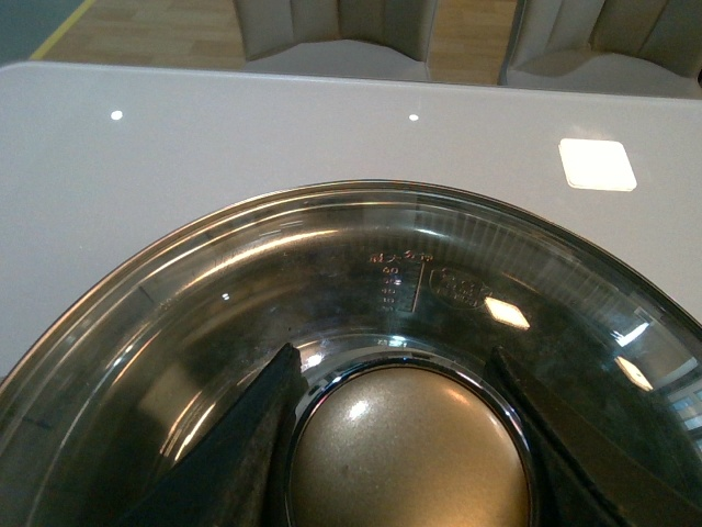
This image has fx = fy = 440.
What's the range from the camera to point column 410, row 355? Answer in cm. 8.4 centimeters
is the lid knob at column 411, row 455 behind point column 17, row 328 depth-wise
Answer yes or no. No
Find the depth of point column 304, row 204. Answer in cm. 17.9 centimeters
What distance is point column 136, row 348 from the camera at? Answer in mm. 156 millimeters
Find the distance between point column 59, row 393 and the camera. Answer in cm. 13.8 centimeters
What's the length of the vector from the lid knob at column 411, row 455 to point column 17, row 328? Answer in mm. 348 millimeters
